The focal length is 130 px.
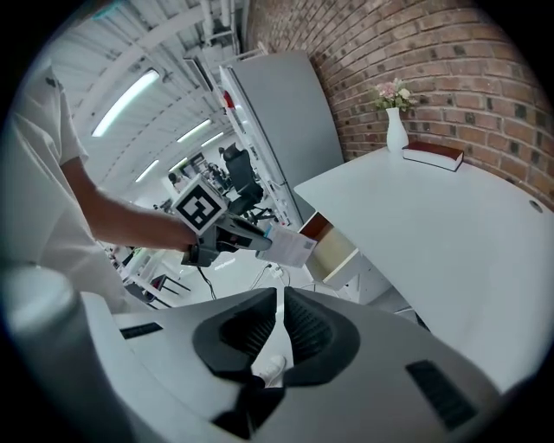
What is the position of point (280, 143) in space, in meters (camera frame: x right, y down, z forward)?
(0.011, -0.536, 0.813)

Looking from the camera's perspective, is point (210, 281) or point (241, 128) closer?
point (241, 128)

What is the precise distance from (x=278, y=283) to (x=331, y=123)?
142.7 cm

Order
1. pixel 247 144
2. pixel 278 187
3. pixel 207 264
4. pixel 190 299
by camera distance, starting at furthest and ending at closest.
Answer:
pixel 190 299
pixel 247 144
pixel 278 187
pixel 207 264

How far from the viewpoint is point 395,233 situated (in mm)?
229

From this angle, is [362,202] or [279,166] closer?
[362,202]

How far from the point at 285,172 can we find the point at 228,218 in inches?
30.71

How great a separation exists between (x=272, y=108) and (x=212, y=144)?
4.588m

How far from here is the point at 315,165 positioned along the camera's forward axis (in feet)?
3.101

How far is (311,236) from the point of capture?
70.1 centimetres

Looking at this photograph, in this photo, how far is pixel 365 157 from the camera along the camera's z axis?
56.6 centimetres

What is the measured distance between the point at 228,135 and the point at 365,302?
546.2 cm

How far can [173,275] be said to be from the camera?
1.806 m

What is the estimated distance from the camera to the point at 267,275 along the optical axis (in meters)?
1.288

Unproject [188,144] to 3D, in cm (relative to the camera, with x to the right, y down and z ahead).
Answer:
(-324.4, -277.9, 377.5)

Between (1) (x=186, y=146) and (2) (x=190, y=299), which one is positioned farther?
(1) (x=186, y=146)

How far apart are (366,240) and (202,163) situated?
543.2cm

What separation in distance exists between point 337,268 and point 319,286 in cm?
68.9

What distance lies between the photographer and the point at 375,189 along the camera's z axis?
36.1 cm

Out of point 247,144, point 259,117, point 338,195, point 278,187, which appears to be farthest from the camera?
point 247,144

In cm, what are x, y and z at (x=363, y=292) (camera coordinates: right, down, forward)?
(43.2, 35.4, 54.9)

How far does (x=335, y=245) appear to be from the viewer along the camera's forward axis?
58.2 centimetres

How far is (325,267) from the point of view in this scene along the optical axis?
56.2 centimetres
